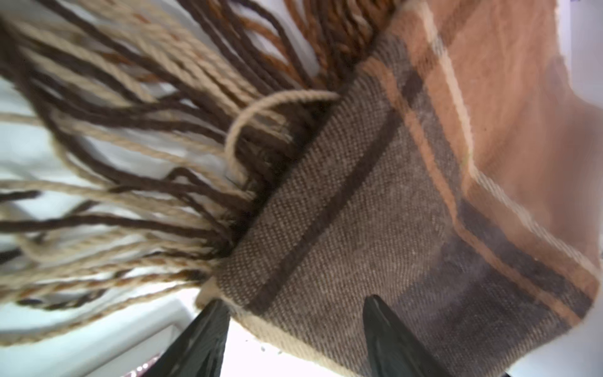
[request] Please compute the straight-line distance between the spot at (318,299) and the spot at (407,255). (Unit: inches)
[reply] 2.2 inches or so.
[request] Depth reading at the twisted yarn fringe @ (130,137) in inches?
[reply] Its depth is about 3.3 inches.
[request] Give me the depth of the spot at (353,245). (Unit: inches)
[reply] That's 4.0 inches.
[request] Depth estimate for the spot at (407,255), please. (Unit: inches)
[reply] Its depth is about 4.7 inches.
[request] The spot at (531,139) or the spot at (331,109), farther from camera?
[reply] It's the spot at (531,139).
[request] The spot at (264,80) — depth in inches?
[reply] I'd estimate 3.7 inches.
[request] Quick sanity check: the spot at (69,263) more than 1.7 inches out from the camera?
[reply] Yep
[request] Is the spot at (318,299) less than 1.7 inches from the camera?
[reply] Nope
